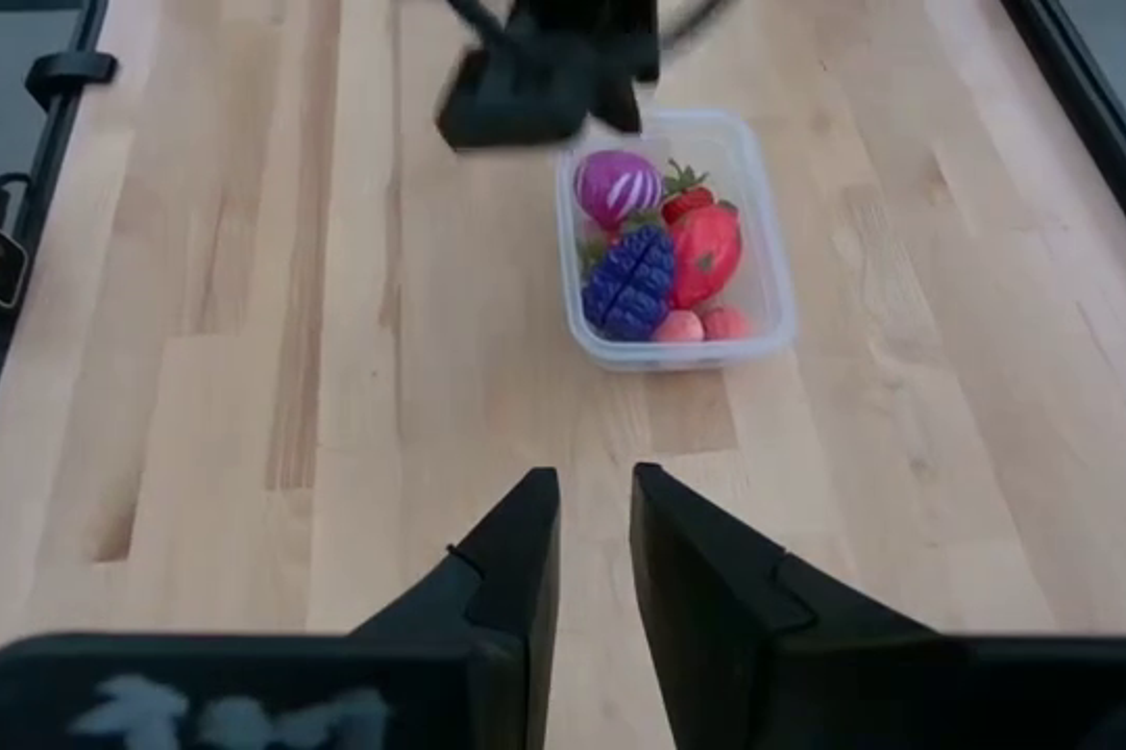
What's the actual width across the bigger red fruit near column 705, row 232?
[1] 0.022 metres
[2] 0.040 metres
[2] 0.040 metres
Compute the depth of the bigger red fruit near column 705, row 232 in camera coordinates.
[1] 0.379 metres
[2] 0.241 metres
[1] 0.379 metres
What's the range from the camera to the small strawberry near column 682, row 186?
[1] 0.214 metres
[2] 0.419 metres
[2] 0.419 metres
